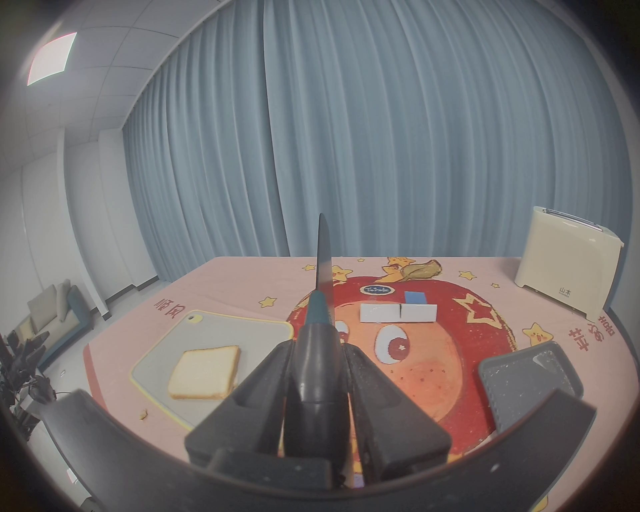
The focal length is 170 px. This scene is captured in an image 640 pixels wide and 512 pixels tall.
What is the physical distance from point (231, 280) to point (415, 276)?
463 mm

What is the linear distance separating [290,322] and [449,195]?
0.892 meters

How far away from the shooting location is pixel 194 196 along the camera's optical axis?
1279 millimetres

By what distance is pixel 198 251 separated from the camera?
1556 millimetres

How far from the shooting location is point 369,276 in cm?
37.9

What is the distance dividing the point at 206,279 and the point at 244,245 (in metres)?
0.863

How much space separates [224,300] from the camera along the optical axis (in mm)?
358

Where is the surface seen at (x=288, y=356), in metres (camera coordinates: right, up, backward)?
(-0.015, -0.047, -0.074)

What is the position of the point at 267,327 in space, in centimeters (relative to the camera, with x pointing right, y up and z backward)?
(-8.6, -11.8, -26.6)

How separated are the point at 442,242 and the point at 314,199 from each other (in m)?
0.722

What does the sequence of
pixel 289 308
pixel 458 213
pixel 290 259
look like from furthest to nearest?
pixel 458 213 > pixel 290 259 > pixel 289 308

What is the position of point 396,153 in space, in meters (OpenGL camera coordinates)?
(0.358, 0.480, -0.695)

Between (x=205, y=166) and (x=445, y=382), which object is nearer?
(x=445, y=382)

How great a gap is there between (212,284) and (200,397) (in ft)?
1.133

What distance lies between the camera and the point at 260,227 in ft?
3.716

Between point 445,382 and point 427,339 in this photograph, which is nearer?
point 445,382

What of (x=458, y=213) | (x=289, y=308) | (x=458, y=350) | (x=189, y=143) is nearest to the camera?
(x=458, y=350)

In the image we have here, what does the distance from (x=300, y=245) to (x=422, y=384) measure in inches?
38.23

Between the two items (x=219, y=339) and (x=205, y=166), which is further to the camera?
(x=205, y=166)

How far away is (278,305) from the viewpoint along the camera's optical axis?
0.324 meters

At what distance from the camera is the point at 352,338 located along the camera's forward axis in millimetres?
229

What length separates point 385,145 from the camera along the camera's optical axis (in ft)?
2.301

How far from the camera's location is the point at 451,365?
0.507 feet
